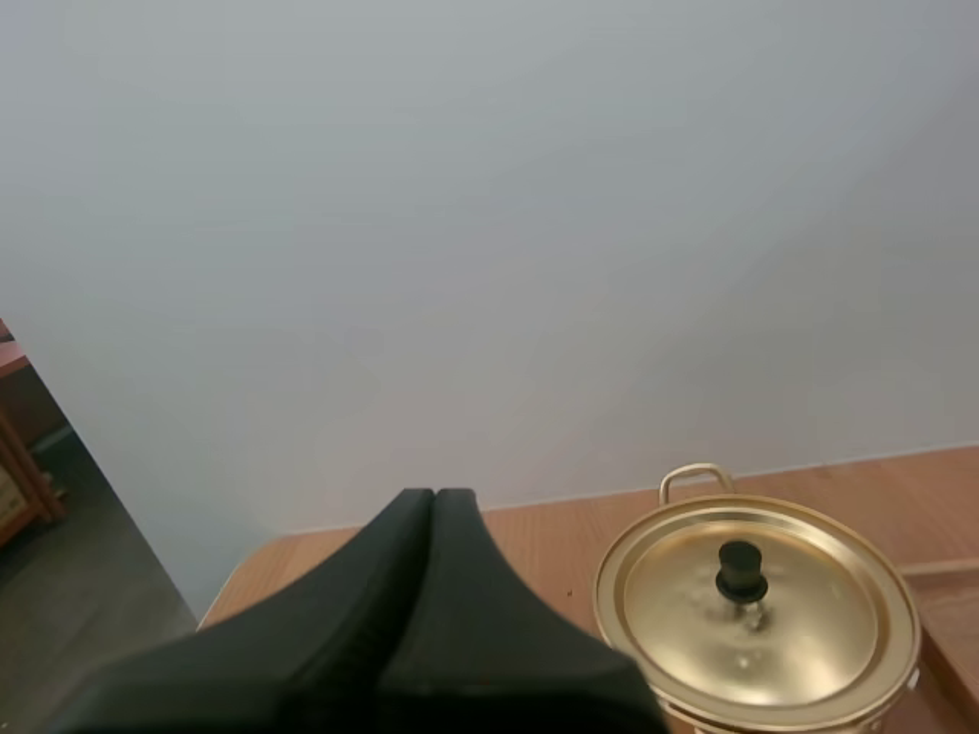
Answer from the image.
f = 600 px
quick one: x, y, z of the black knob from the camera in cm? axes x forward, y right, z up.
Answer:
33.0, 13.5, -12.2
